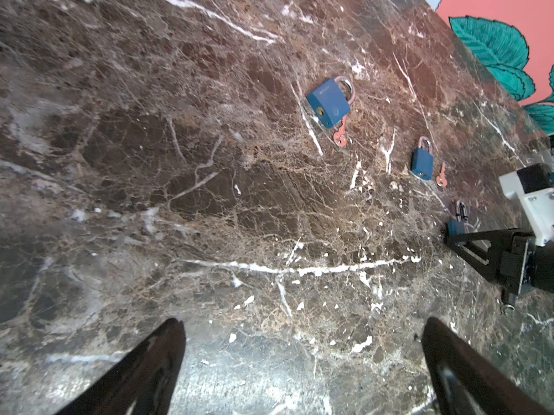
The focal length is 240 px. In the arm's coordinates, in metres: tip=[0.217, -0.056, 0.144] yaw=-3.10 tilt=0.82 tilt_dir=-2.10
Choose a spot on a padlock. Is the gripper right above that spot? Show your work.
Padlock: pixel (422, 157)
Where the gripper would land: (221, 285)
Offset right in the image ≈ 0.281 m
Offset up in the image ≈ 0.150 m
Image right, in the arm's axes = (cos(yaw), sin(yaw)) = (cos(-3.10), sin(-3.10)) = (-0.999, -0.042)
Image up, in the arm's axes = (-sin(yaw), cos(yaw)) = (0.042, -0.999)
Move = offset right · image right + offset up · image up = 0.281 · (-0.999, -0.042) + 0.150 · (0.042, -0.999) = (-0.274, -0.162) m
Target = tip + move = (0.217, -0.056) + (-0.274, -0.162) = (-0.057, -0.218) m
Distance to move = √((-0.274)² + (-0.162)²) = 0.318 m
Lined up (within 0.02 m)? 0.318 ≥ 0.02, so no
